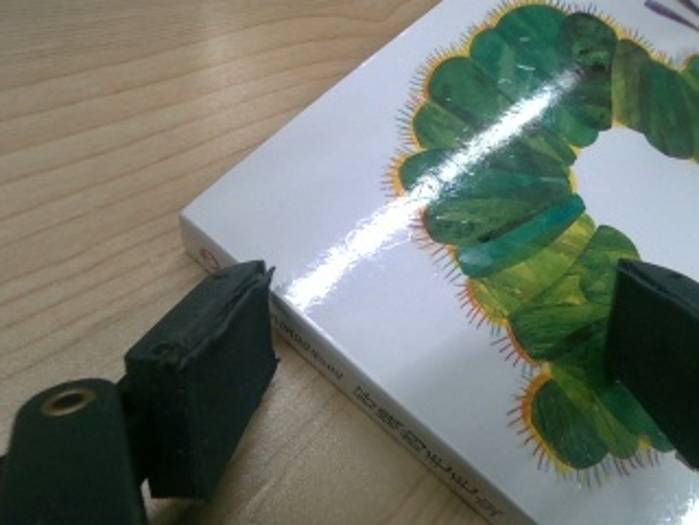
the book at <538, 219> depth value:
10.5 cm
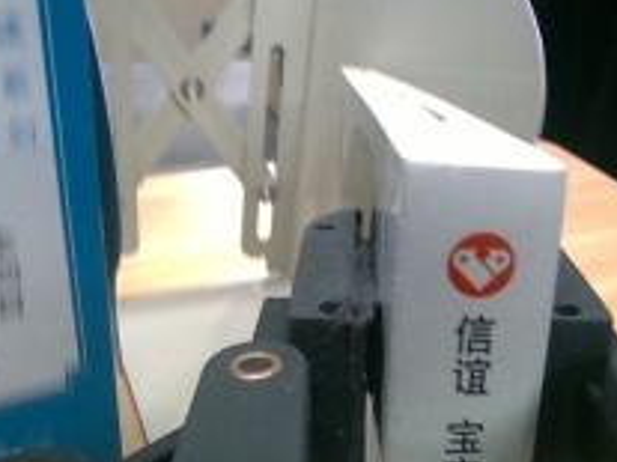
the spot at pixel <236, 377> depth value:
7.1 cm
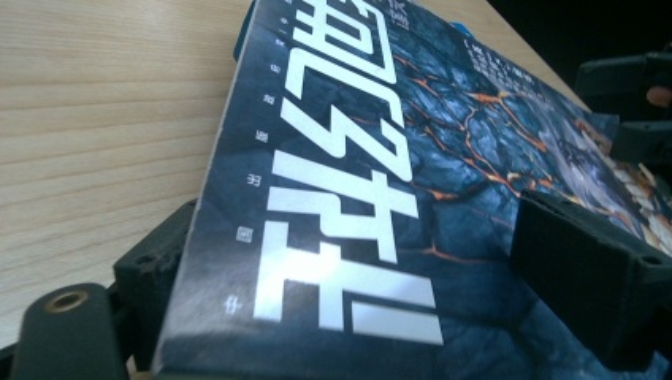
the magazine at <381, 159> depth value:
9.6 cm
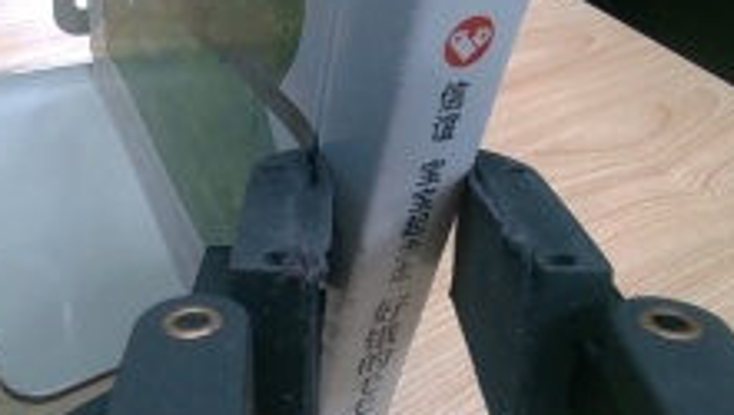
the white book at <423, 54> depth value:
7.6 cm
